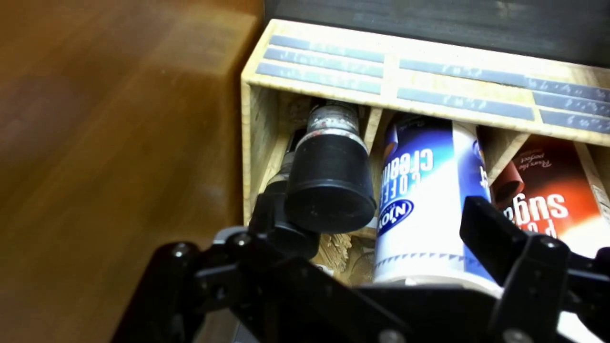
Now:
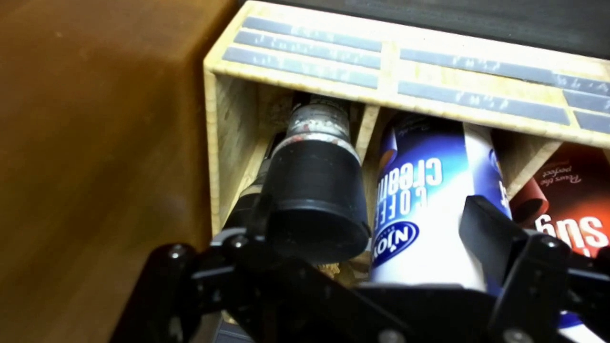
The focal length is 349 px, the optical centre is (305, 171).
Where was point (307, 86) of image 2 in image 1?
[324, 94]
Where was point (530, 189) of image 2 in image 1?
[509, 173]
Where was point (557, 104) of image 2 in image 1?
[526, 104]
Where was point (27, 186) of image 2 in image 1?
[144, 174]
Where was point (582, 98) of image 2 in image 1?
[548, 98]
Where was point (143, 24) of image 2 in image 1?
[204, 54]
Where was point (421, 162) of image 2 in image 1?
[417, 152]
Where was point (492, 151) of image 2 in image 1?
[475, 142]
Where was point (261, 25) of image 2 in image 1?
[285, 42]
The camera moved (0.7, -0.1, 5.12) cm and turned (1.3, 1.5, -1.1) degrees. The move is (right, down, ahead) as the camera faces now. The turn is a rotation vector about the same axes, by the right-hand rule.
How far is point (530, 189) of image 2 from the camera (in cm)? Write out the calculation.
Match in image 1: (509, 173)
Lens distortion: small
With the camera's turn undone = (509, 173) rotated by (-1.3, -1.5, 1.1) degrees = (497, 185)
Shift in x = 497 - 530 = -33 px
Pixels from centre = 497 - 305 = 192 px
Depth = (focal length × move right - pixels from centre × move ahead) / shift = (349 × 0.7 - 192 × 5.12) / (-33) = (244.3 - 983.04) / (-33) = -738.74 / (-33) = 22.4 cm
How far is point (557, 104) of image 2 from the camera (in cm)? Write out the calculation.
Match in image 1: (526, 104)
Lens distortion: small
With the camera's turn undone = (526, 104) rotated by (-1.3, -1.5, 1.1) degrees = (514, 117)
Shift in x = 514 - 557 = -43 px
Pixels from centre = 514 - 305 = 209 px
Depth = (focal length × move right - pixels from centre × move ahead) / shift = (349 × 0.7 - 209 × 5.12) / (-43) = (244.3 - 1070.08) / (-43) = -825.78 / (-43) = 19.2 cm
